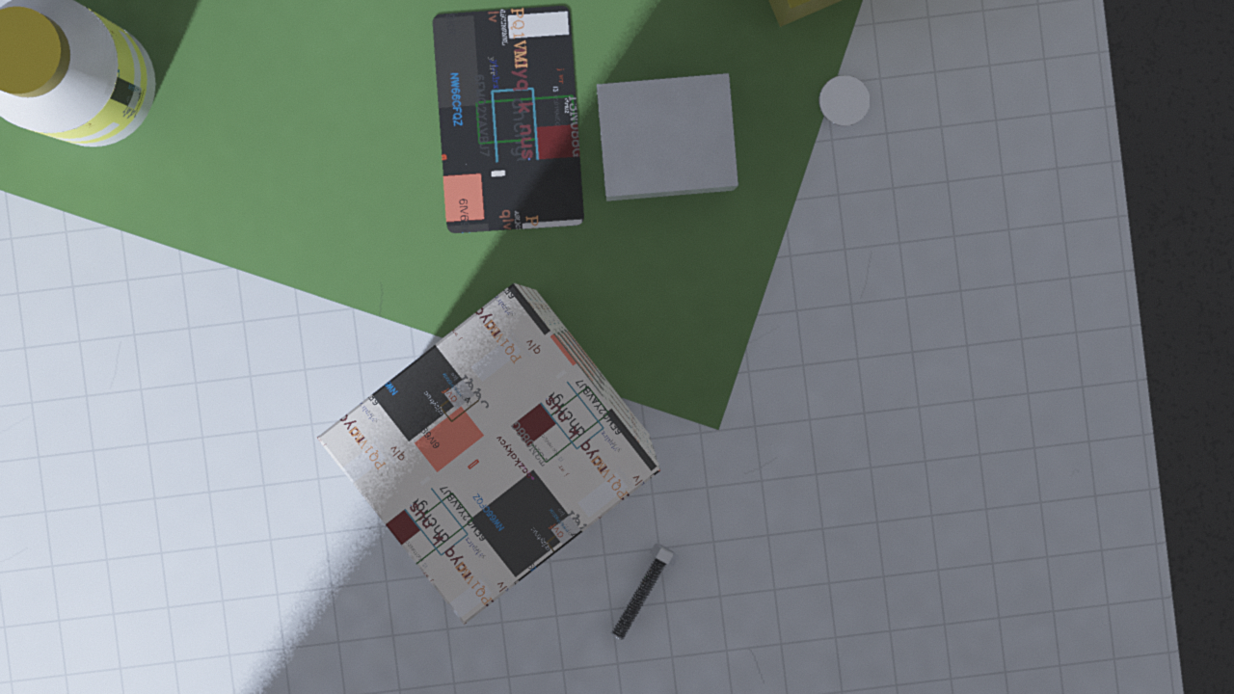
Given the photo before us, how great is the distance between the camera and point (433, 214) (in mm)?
817

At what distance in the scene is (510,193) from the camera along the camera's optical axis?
0.82 m

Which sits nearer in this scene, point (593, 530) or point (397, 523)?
point (397, 523)

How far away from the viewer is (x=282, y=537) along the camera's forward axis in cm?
82.0

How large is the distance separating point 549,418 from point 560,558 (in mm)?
204

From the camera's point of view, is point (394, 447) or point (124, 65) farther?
point (124, 65)

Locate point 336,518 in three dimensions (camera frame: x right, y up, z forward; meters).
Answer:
(-0.110, -0.067, 0.820)

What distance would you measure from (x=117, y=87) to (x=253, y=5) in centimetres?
8.0

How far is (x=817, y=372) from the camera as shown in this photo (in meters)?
0.82

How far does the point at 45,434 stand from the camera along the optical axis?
819 mm

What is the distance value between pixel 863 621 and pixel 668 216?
17.7cm

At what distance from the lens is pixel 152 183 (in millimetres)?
817

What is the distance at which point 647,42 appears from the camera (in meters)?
0.82

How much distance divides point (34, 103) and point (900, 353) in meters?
0.34

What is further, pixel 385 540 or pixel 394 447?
pixel 385 540

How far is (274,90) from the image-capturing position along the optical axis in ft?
2.68

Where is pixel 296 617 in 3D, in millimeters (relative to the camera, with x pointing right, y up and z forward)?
(-126, -106, 821)
